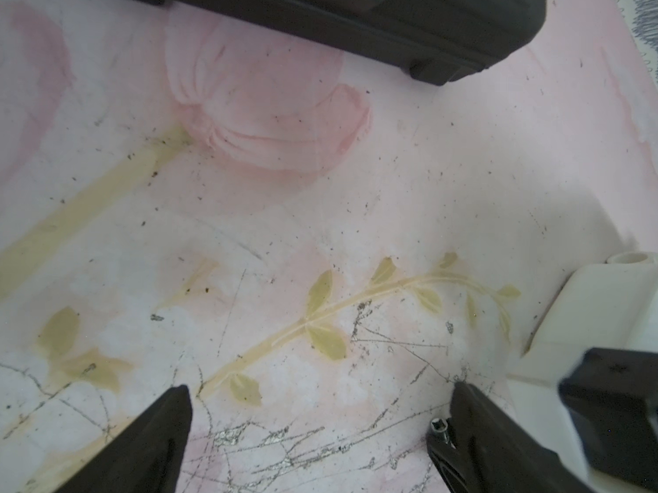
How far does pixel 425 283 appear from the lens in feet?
0.667

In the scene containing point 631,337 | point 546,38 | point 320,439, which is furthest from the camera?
point 546,38

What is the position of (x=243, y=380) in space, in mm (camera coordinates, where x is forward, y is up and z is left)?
(149, -62, 43)

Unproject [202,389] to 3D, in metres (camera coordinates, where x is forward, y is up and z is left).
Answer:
(0.140, -0.063, 0.060)

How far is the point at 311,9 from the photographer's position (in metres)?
0.124

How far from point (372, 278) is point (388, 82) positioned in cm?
11.6

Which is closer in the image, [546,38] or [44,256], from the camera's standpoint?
[44,256]

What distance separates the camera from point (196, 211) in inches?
5.35

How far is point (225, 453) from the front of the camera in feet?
0.478

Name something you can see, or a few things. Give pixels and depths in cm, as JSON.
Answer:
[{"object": "black tool case", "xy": [360, 17], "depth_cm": 13.0}]

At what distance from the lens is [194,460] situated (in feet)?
0.457

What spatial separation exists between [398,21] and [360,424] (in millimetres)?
204

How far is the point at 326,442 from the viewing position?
0.172m

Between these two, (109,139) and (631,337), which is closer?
(109,139)

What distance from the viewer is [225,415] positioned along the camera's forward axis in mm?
145

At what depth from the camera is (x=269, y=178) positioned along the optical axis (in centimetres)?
15.2

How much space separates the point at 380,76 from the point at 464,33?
51mm
